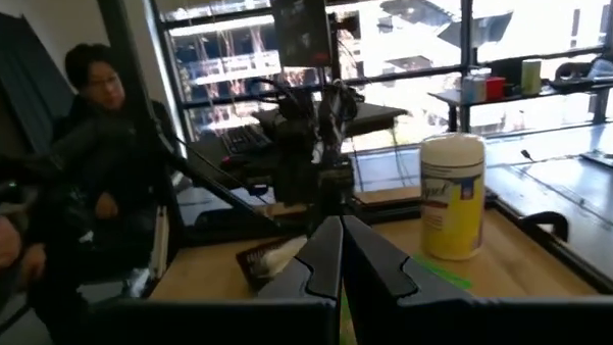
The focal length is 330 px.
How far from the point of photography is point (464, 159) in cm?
52.5

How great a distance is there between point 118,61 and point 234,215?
1.390ft

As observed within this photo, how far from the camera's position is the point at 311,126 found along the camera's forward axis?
56.1 cm

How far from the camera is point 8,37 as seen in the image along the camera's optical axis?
7.584 ft

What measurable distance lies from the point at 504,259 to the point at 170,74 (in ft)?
11.52

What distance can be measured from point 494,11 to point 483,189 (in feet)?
11.44

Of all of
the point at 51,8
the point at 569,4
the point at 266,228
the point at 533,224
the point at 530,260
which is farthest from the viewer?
the point at 569,4

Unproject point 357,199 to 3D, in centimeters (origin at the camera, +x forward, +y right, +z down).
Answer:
(84.2, 13.0, 6.9)

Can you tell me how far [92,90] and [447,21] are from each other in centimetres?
322.5

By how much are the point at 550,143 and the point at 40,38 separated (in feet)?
15.32

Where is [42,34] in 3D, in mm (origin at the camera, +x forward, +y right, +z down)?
(2685, -2140, -1119)

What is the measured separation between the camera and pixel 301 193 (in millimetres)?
514

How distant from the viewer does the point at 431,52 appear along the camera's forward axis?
11.045 ft

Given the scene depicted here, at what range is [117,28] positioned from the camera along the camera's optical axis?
0.61 metres

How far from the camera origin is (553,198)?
2364 millimetres

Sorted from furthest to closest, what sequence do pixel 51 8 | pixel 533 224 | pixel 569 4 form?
1. pixel 569 4
2. pixel 51 8
3. pixel 533 224

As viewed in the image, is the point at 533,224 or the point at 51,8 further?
the point at 51,8

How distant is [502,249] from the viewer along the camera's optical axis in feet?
1.97

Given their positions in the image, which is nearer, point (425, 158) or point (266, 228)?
point (425, 158)

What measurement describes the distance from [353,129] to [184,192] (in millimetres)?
658

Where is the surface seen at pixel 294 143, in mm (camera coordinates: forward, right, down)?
(523, -19, -46)

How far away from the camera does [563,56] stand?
3.29 metres

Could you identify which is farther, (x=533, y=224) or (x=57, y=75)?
(x=57, y=75)
